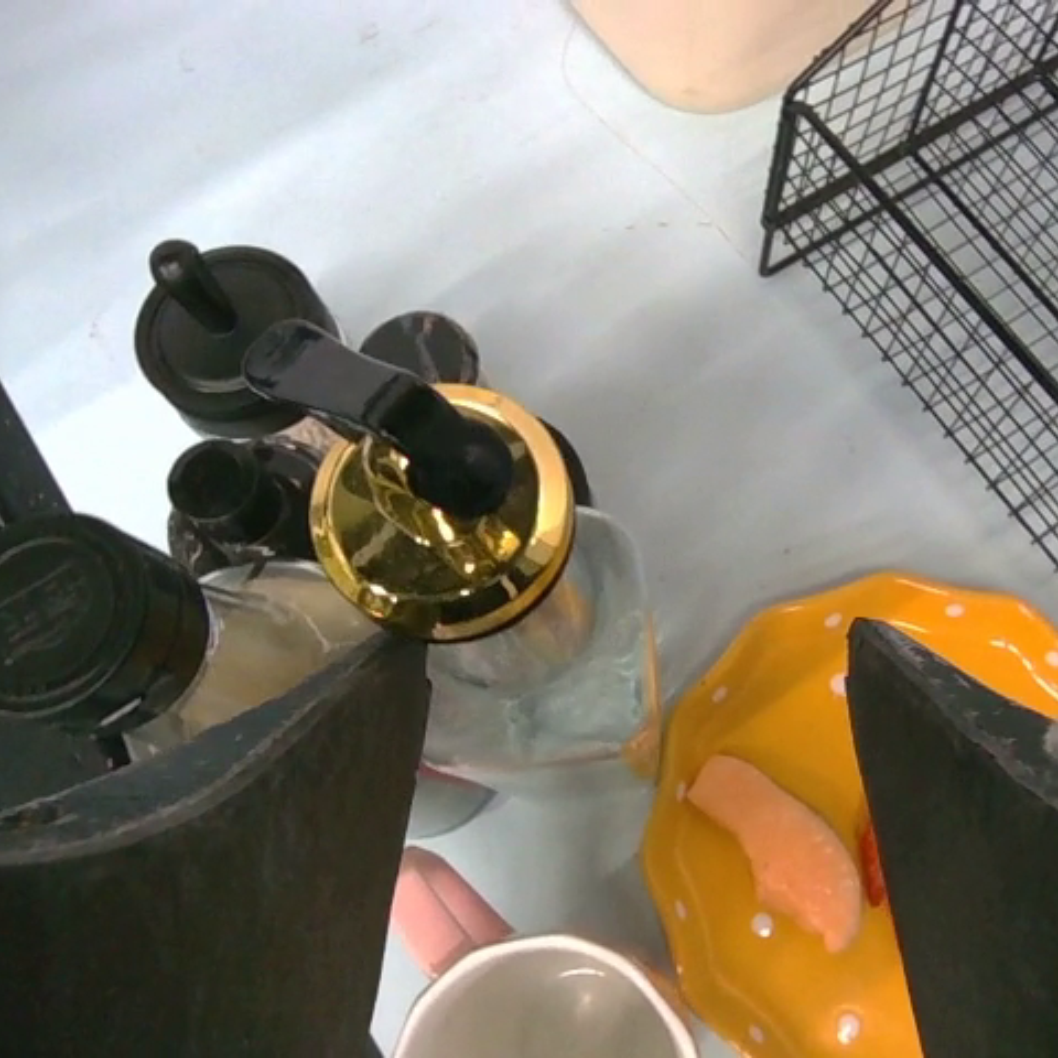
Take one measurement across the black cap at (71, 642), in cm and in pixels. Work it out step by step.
True size ≈ 3.0 cm
Opposite edges: (53, 723), (100, 521)
Apparent size = √((100 − 53)² + (723 − 521)²) = 207 px
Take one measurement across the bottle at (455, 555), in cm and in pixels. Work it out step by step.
True size ≈ 3.3 cm
Opposite edges: (358, 607), (572, 493)
Apparent size = √((572 − 358)² + (607 − 493)²) = 242 px
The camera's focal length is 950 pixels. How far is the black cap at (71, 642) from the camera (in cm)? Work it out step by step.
Depth = focal length × true size / apparent size = 950 × 3.0 / 207 = 13.8 cm
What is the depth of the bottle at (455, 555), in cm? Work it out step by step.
Depth = focal length × true size / apparent size = 950 × 3.3 / 242 = 13.0 cm
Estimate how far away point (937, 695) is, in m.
0.11
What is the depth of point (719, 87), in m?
0.44
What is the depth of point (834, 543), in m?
0.40
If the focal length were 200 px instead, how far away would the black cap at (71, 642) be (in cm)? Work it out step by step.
Depth = focal length × true size / apparent size = 200 × 3.0 / 207 = 2.9 cm
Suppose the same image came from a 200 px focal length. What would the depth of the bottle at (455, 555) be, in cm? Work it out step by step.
Depth = focal length × true size / apparent size = 200 × 3.3 / 242 = 2.7 cm
